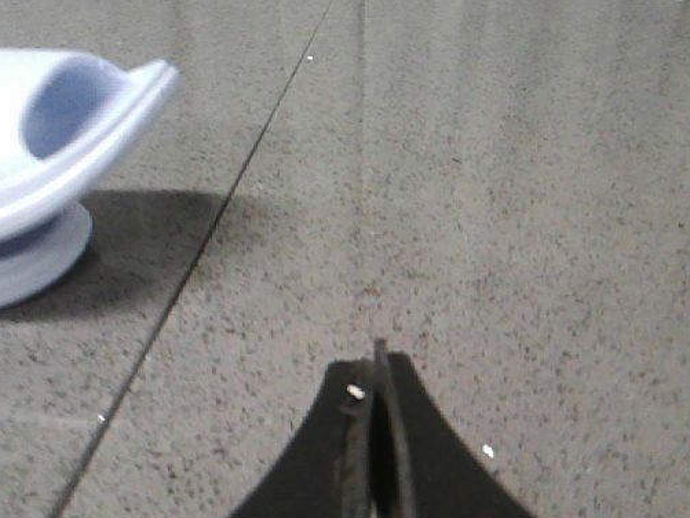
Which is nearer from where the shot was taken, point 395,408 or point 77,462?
point 395,408

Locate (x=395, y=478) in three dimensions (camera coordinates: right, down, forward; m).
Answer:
(0.006, 0.025, 0.080)

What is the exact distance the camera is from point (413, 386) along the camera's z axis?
0.101 m

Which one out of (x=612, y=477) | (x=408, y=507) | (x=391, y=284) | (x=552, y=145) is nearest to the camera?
(x=408, y=507)

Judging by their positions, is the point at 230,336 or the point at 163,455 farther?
the point at 230,336

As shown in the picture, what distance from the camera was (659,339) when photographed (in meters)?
0.280

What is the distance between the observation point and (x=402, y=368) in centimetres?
10.8

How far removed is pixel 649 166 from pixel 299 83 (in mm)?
248

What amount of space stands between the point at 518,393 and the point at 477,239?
101mm

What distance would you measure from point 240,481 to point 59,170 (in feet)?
0.424

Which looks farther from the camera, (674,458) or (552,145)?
(552,145)

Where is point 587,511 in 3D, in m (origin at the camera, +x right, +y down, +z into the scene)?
(0.077, 0.079, 0.219)

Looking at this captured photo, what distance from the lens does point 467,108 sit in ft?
1.525

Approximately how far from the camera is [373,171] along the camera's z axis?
39.2cm

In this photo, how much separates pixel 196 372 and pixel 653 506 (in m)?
0.166

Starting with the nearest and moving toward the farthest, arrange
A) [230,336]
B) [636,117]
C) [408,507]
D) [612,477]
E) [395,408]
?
[408,507], [395,408], [612,477], [230,336], [636,117]

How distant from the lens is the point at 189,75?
0.510 meters

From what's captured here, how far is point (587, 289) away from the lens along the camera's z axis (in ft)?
1.003

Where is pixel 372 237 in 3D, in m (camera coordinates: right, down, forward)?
(0.014, -0.011, 0.339)

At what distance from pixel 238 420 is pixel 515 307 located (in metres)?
0.128

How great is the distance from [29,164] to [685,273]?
0.932 feet

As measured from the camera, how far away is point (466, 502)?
73 mm

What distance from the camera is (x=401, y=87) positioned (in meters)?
0.494
